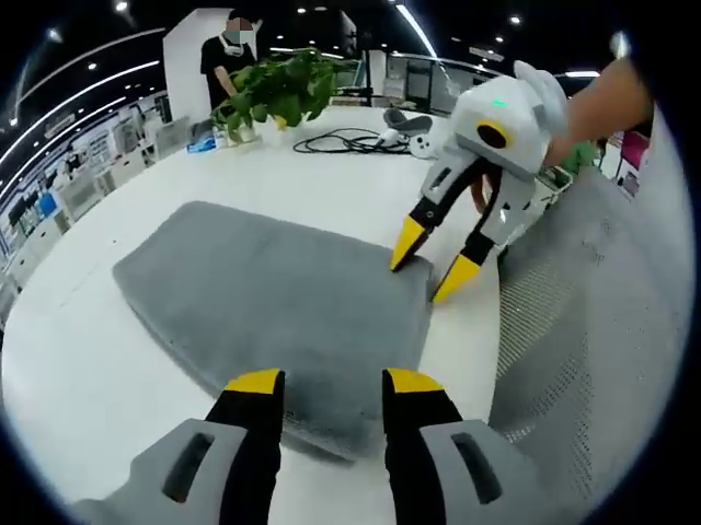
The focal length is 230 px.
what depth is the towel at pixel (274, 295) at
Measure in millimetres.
189
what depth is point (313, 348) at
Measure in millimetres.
158
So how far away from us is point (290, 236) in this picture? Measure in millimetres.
242
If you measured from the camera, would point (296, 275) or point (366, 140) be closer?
point (296, 275)
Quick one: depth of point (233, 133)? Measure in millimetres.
521
